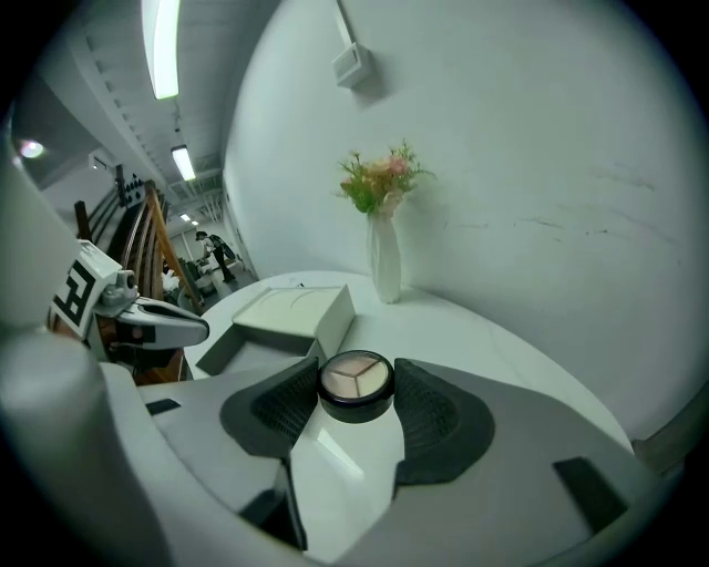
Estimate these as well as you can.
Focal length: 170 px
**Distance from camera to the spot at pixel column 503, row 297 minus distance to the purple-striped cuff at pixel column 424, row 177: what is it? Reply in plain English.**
I'd need a view that shows the purple-striped cuff, and this one doesn't.

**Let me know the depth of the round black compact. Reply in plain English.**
The distance between the lens and the round black compact is 8.9 cm.

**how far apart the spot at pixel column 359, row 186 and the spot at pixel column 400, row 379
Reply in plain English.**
The spot at pixel column 400, row 379 lies at a distance from the spot at pixel column 359, row 186 of about 31.2 cm.

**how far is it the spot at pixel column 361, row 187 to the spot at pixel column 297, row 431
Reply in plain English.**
A straight line from the spot at pixel column 361, row 187 to the spot at pixel column 297, row 431 would be 33.7 cm long.

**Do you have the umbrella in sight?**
No

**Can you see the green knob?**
No

